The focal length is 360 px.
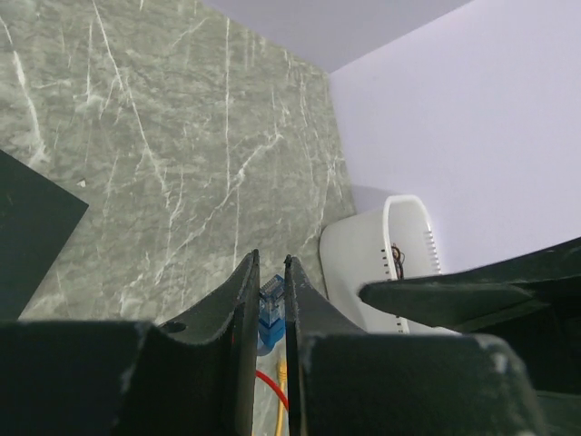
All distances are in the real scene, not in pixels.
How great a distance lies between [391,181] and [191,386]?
0.81 m

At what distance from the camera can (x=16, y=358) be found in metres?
0.03

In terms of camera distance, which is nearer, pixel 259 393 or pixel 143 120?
pixel 259 393

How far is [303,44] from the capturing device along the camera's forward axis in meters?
0.72

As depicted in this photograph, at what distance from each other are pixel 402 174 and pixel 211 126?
465mm

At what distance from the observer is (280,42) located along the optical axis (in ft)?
2.30

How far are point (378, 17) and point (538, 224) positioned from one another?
1.635 ft

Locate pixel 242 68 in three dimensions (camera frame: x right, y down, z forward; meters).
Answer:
(-0.077, -0.253, 0.590)

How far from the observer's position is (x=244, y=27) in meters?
0.62

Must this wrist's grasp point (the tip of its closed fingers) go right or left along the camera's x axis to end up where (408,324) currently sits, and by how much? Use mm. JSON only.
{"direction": "right", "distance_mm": 191}

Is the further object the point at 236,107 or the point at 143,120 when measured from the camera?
the point at 236,107

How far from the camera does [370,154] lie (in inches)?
32.74

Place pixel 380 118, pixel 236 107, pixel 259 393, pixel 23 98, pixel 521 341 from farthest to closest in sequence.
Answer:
pixel 380 118
pixel 236 107
pixel 23 98
pixel 521 341
pixel 259 393

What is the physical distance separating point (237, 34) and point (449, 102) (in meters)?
0.44

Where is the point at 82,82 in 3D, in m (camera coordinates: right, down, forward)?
(-0.215, -0.144, 0.365)

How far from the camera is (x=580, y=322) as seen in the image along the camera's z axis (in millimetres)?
155

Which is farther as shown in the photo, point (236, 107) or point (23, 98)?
point (236, 107)

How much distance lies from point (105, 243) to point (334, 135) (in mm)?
593

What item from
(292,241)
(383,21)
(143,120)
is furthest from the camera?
(383,21)

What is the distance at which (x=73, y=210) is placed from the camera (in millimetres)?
310

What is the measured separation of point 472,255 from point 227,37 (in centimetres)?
61.9

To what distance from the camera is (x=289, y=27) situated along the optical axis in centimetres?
65.8

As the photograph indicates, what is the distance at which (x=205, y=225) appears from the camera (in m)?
0.46

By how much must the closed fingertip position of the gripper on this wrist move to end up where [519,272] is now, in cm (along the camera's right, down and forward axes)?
(10.6, 0.5, 0.4)

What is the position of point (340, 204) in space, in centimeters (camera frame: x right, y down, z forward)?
(11.2, -3.4, 77.2)

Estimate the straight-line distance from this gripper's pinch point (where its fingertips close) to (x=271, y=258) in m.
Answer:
0.40

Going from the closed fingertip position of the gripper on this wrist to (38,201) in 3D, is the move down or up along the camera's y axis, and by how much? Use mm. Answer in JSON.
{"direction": "up", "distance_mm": 33}
